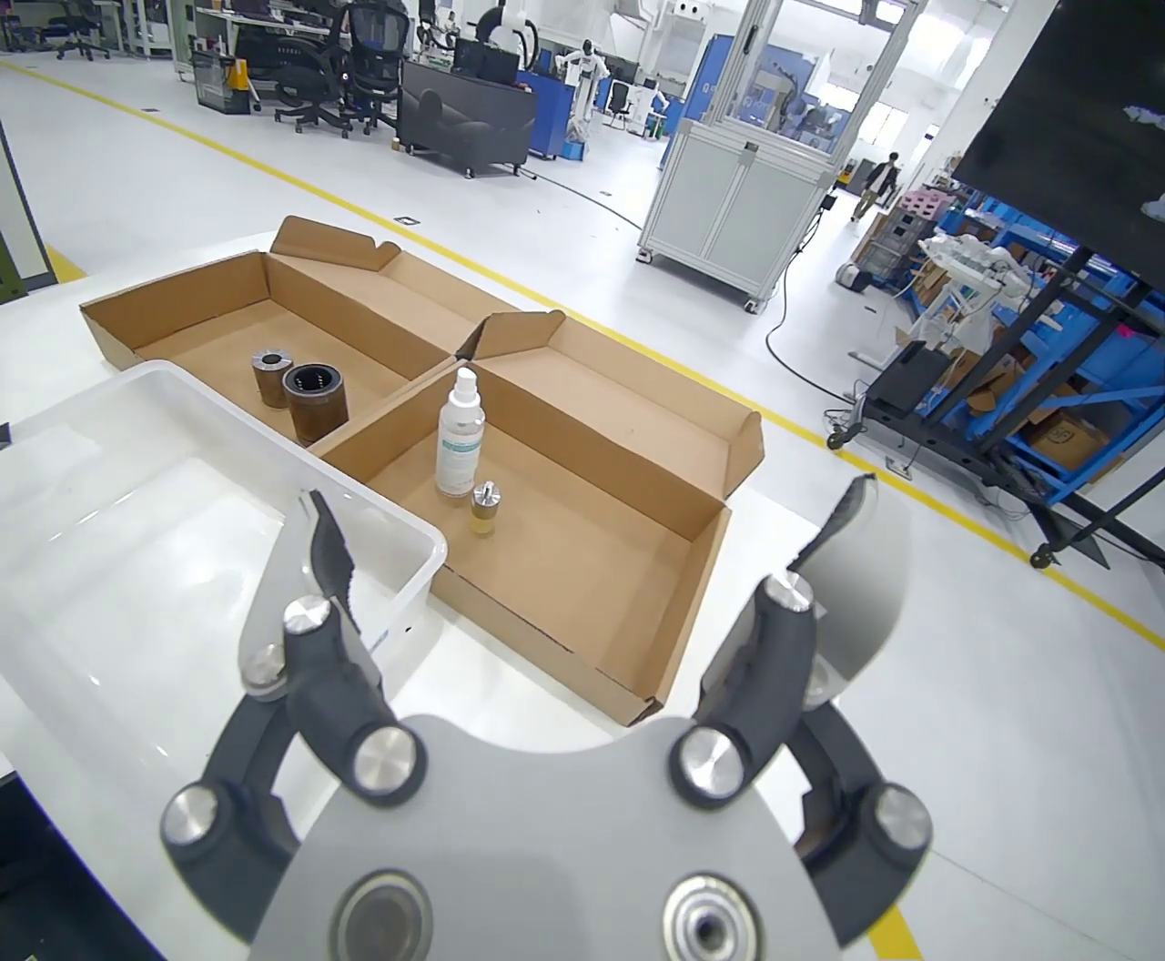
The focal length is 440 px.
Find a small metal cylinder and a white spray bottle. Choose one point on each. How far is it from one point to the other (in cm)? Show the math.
Small metal cylinder: pixel (267, 374), depth ≈ 42.8 cm
White spray bottle: pixel (457, 436), depth ≈ 37.8 cm
Gap in the image plane ≈ 21.4 cm
Depth gap = 42.8 - 37.8 = 5.0 cm
Distance = √(gap in the image plane² + depth gap²) = √(21.4² + 5.0²) = 22.0 cm
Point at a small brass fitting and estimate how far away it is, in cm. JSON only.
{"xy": [482, 512], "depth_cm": 39.5}
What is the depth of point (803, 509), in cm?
148.0
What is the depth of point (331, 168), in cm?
262.3
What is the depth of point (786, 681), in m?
0.072
